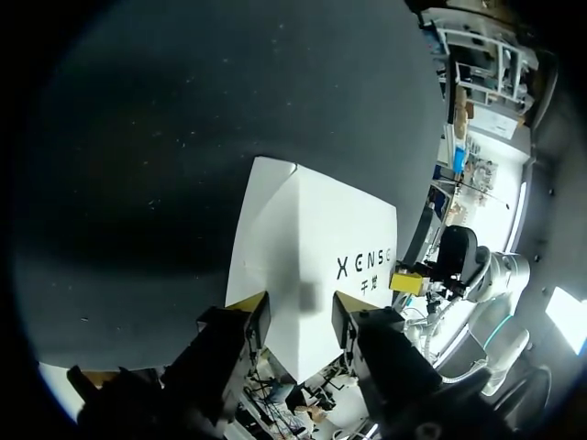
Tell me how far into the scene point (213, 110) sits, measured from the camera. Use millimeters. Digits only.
92
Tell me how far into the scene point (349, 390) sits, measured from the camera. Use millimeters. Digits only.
3543
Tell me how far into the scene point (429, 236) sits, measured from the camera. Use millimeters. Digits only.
1091
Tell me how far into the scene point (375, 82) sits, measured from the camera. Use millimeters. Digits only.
179
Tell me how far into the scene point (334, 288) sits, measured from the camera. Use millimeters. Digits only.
140
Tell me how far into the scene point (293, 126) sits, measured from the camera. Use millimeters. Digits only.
136
